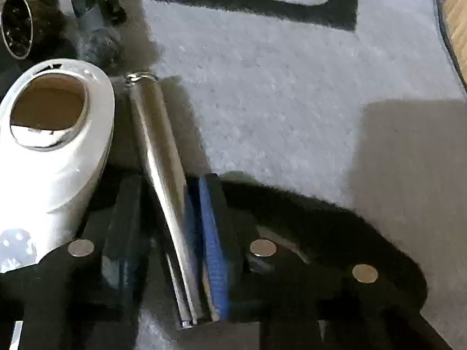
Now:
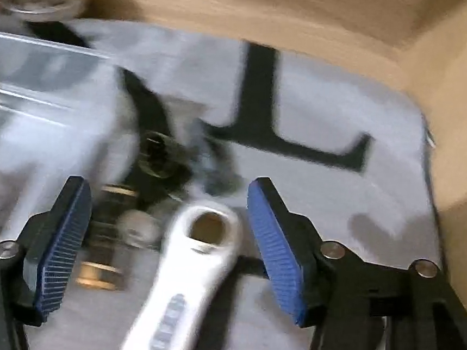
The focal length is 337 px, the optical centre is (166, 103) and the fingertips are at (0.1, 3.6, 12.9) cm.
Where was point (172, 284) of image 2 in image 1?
[3, 217]
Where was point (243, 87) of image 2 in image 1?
out of view
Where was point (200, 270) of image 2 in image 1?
[45, 182]
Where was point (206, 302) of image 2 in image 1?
[62, 238]
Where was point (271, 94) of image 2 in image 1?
out of view
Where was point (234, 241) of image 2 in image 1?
[98, 118]
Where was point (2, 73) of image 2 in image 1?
out of view
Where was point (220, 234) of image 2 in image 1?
[77, 112]
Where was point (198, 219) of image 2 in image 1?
[33, 92]
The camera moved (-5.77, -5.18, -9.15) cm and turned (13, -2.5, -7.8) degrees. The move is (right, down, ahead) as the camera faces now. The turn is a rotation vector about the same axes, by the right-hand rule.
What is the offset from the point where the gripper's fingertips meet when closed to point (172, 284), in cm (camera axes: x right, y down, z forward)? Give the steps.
Match in image 1: (3, 217)
Lens distortion: too large to triangulate
Estimated depth ≈ 18.2 cm
Right of the camera ≈ 0.4 cm
Down from the camera ≈ 10.9 cm
From the fingertips = (right, down, depth) - fingertips = (0.4, 10.9, 18.2) - (0.1, 3.6, 12.9) = (0.3, 7.3, 5.3) cm
Is that point where the fingertips would close? no
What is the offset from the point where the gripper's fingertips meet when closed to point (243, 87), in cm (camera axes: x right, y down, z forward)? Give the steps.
Match in image 1: out of view, so can't triangulate
Estimated depth ≈ 33.9 cm
Right of the camera ≈ 7.9 cm
Down from the camera ≈ -1.6 cm
From the fingertips = (right, down, depth) - fingertips = (7.9, -1.6, 33.9) - (0.1, 3.6, 12.9) = (7.8, -5.2, 21.0) cm
Is that point where the fingertips would close? no
